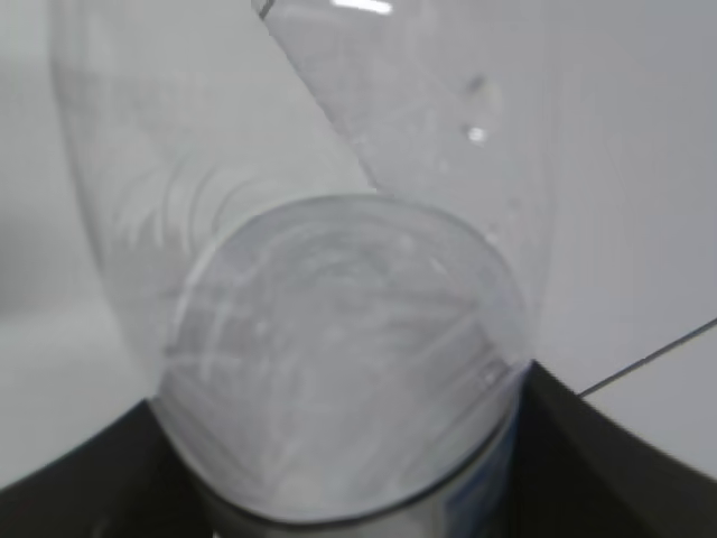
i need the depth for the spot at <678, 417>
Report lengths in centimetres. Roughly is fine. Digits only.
35
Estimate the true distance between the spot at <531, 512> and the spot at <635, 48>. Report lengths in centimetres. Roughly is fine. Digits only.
33
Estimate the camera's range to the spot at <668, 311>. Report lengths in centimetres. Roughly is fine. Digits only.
35
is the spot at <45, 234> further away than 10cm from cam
yes
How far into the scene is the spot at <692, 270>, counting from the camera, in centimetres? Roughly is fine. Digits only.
34
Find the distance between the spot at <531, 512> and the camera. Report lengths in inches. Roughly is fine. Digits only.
4
